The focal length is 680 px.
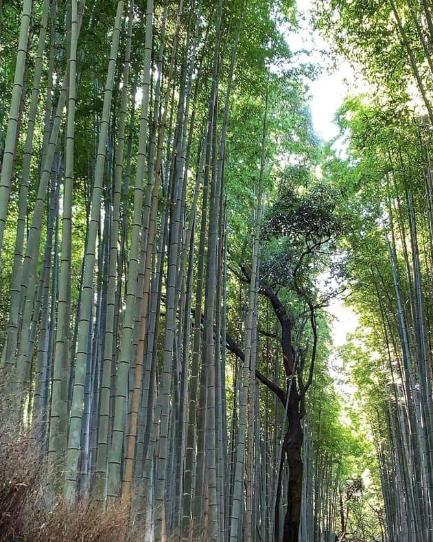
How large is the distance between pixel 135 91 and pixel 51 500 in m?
4.00

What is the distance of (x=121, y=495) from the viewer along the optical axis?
3.63 meters

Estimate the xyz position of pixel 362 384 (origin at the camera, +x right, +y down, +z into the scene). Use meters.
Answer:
(2.93, 2.27, 13.35)

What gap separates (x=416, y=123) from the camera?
665 cm

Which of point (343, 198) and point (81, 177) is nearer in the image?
point (81, 177)

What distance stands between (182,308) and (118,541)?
11.1 ft

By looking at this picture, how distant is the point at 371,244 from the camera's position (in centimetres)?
1015

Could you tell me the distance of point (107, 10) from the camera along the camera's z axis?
562cm

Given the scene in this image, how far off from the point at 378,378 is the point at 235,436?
467 cm

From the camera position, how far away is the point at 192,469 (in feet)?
21.3

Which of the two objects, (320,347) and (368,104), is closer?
(368,104)

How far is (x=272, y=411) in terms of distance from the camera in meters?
12.7

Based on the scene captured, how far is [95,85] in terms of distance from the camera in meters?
6.28

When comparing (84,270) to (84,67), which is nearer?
(84,270)

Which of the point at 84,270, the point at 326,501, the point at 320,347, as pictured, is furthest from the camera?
the point at 326,501

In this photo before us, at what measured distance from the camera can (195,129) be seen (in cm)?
759

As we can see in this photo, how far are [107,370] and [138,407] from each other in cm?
37

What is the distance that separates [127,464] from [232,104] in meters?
5.44

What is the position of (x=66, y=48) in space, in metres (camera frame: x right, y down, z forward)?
(-1.07, -1.57, 4.99)

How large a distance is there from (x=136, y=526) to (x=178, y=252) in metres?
2.15

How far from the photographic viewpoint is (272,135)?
33.2 feet

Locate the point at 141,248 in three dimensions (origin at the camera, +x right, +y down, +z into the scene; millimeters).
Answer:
(-473, -138, 4288)

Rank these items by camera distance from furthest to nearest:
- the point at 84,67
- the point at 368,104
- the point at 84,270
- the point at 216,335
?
the point at 368,104 > the point at 216,335 > the point at 84,67 > the point at 84,270
